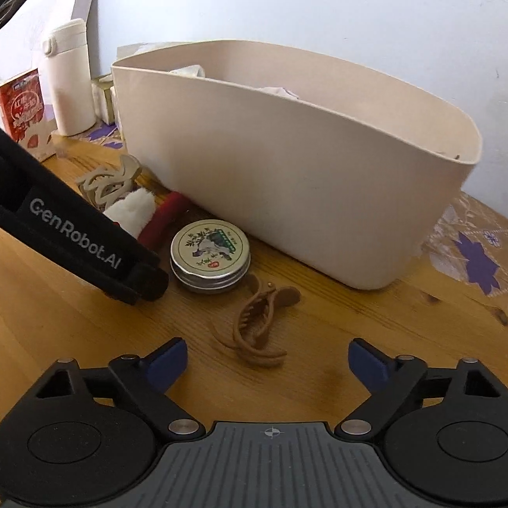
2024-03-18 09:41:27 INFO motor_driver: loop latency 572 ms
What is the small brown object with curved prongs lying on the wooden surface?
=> A hair claw clip.
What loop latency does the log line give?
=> The log line gives a loop latency of 572 ms.
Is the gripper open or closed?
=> It is open.
I need the width of the tin seen at x=211, y=253. (Unit: centimetres)
=> My estimate is 4.9 centimetres.
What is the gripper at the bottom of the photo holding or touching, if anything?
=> The gripper isn't holding or touching anything.
